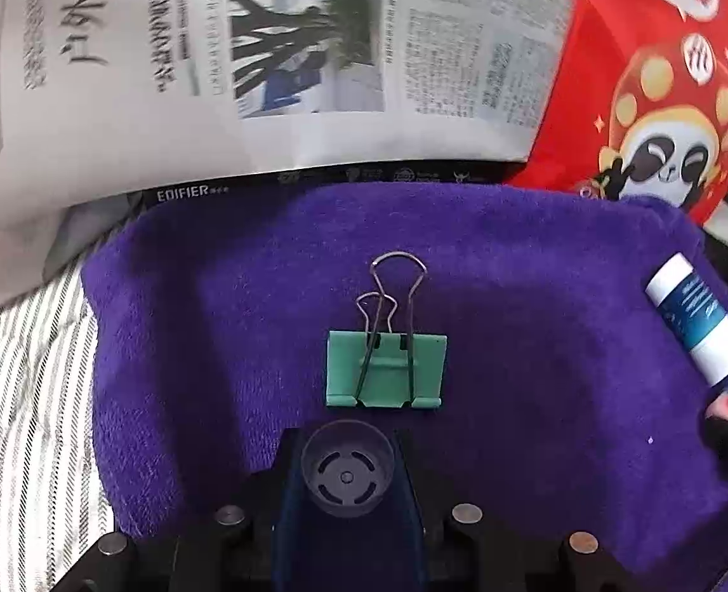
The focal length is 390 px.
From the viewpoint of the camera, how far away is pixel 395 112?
149mm

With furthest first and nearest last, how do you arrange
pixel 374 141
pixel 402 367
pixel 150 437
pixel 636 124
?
1. pixel 636 124
2. pixel 374 141
3. pixel 402 367
4. pixel 150 437

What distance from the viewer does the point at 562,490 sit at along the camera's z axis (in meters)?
0.120

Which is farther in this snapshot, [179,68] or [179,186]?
[179,186]

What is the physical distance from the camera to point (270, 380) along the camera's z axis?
134mm

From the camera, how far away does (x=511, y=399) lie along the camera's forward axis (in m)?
0.142

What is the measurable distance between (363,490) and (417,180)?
13.6cm

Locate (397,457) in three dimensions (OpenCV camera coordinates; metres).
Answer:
(0.010, 0.044, 0.099)

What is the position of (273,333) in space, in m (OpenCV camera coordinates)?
(-0.034, 0.014, 0.146)

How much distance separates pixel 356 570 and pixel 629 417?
13.7 cm

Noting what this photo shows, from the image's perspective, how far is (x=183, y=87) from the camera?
0.103m

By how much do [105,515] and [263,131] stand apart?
14.8 cm

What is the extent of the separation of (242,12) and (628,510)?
23.9 cm

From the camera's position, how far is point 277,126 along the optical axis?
128 mm

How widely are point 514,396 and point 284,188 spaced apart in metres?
0.125

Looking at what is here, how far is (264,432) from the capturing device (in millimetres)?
122

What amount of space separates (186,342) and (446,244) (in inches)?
4.75

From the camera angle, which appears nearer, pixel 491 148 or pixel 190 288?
pixel 190 288

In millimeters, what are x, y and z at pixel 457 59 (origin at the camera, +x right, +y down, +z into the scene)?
(42, -105, 146)

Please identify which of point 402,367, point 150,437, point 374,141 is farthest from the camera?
point 374,141

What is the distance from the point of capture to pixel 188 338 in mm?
128

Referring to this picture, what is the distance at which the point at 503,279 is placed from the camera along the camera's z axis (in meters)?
0.183

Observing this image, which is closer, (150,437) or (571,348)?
(150,437)
